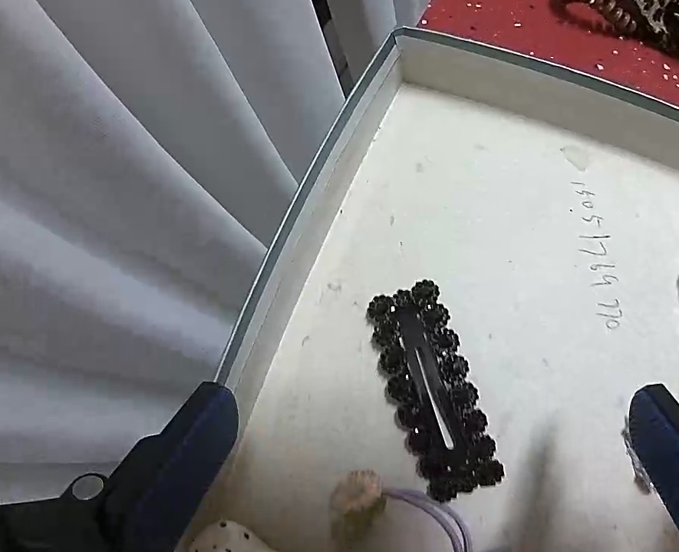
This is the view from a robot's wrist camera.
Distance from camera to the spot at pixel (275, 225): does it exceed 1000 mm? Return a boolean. False
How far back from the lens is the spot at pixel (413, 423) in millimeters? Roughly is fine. 165
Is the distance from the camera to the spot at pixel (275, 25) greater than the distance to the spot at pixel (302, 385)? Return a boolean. True
